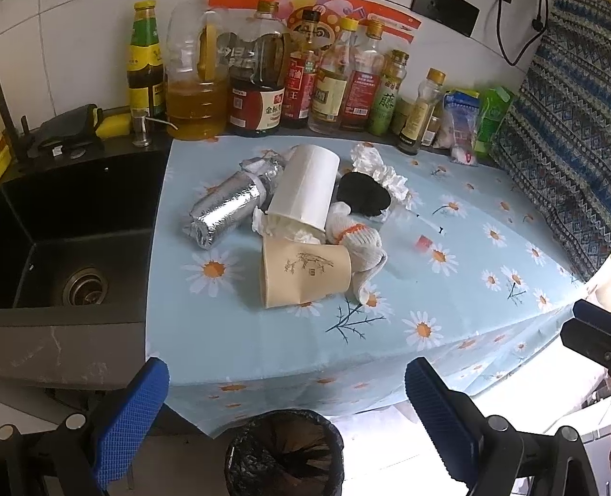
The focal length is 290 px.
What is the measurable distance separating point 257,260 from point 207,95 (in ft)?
1.029

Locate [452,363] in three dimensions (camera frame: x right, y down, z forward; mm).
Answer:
(253, 189, 428)

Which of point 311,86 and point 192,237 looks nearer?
point 192,237

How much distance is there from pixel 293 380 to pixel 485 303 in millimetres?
290

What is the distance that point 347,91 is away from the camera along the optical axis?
524 mm

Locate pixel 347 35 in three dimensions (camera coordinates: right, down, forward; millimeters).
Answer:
(81, -388, 428)

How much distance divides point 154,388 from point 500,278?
1.599ft

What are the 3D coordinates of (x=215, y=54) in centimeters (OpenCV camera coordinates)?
(-13.4, -31.2, 37.7)

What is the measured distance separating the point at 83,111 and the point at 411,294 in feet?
2.176

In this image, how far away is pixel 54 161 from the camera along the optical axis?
0.399m

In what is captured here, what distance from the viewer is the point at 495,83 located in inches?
23.10

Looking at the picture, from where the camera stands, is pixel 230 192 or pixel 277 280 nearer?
pixel 277 280

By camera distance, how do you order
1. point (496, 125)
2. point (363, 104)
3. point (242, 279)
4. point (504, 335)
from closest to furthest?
point (242, 279), point (504, 335), point (363, 104), point (496, 125)

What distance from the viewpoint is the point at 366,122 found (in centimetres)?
60.1

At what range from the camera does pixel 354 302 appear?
0.320m

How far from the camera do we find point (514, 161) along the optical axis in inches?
26.56

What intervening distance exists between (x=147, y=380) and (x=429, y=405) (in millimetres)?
99

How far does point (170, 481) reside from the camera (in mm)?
696

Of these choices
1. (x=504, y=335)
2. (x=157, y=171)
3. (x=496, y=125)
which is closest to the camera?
(x=504, y=335)

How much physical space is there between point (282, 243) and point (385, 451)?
1.083 metres

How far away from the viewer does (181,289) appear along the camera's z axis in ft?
0.940

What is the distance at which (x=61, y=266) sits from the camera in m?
0.464

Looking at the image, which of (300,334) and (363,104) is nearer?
(300,334)
